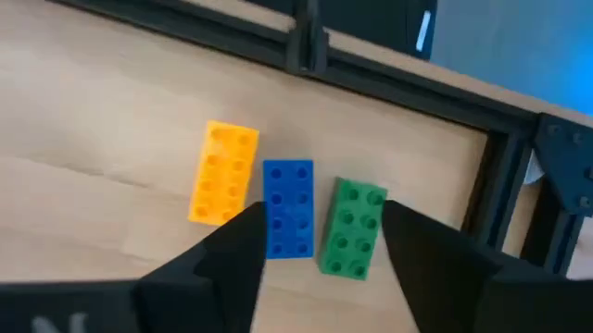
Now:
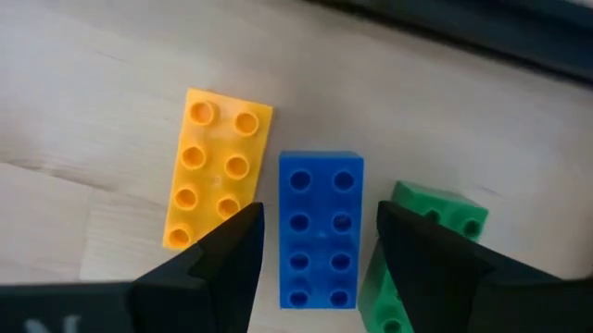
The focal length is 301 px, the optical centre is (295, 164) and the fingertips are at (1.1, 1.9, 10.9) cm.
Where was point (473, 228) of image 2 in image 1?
[381, 200]
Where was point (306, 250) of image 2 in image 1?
[280, 216]
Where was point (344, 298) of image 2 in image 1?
[305, 248]
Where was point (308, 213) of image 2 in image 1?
[281, 193]
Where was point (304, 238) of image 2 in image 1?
[279, 208]
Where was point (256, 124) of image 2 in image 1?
[249, 140]
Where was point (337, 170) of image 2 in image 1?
[298, 166]
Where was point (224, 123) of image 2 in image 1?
[231, 140]
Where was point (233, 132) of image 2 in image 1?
[236, 145]
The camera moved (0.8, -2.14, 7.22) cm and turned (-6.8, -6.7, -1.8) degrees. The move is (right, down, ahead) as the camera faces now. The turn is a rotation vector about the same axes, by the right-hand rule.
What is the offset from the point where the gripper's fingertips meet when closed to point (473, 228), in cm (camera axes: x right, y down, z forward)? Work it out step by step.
In image 1: (381, 200)
Lens distortion: small
With the camera's turn undone = (381, 200) rotated by (6.8, 6.7, 1.8) degrees = (419, 168)
Disparity in y = 168 - 228 = -60 px
Pixels from centre = 168 - 164 = 4 px
Depth = (focal length * move down - pixels from centre * move ahead) / disparity = (301 * (-2.14) - 4 * 7.22) / (-60) = (-644.14 - 28.88) / (-60) = -673.02 / (-60) = 11.2 cm
Right of the camera = (x - centre x) * depth / focal length = (473 - 295) * 11.2 / 301 = 6.6 cm
Down from the camera = (y - centre y) * depth / focal length = (228 - 164) * 11.2 / 301 = 2.4 cm
Offset = (right, down, depth) - fingertips = (6.6, 2.4, 11.2) - (1.1, 1.9, 10.9) = (5.5, 0.5, 0.3) cm
Is that point where the fingertips would close? no
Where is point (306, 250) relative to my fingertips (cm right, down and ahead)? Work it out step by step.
In image 1: (280, 216)
Lens distortion: small
With the camera's turn undone = (280, 216) rotated by (6.8, 6.7, 1.8) degrees = (314, 180)
Disparity in y = 180 - 250 = -70 px
Pixels from centre = 180 - 164 = 16 px
Depth = (focal length * move down - pixels from centre * move ahead) / disparity = (301 * (-2.14) - 16 * 7.22) / (-70) = (-644.14 - 115.52) / (-70) = -759.66 / (-70) = 10.9 cm
Right of the camera = (x - centre x) * depth / focal length = (306 - 295) * 10.9 / 301 = 0.4 cm
Down from the camera = (y - centre y) * depth / focal length = (250 - 164) * 10.9 / 301 = 3.1 cm
Offset = (right, down, depth) - fingertips = (0.4, 3.1, 10.9) - (1.1, 1.9, 10.9) = (-0.7, 1.2, 0.0) cm
Is that point where the fingertips would close? maybe
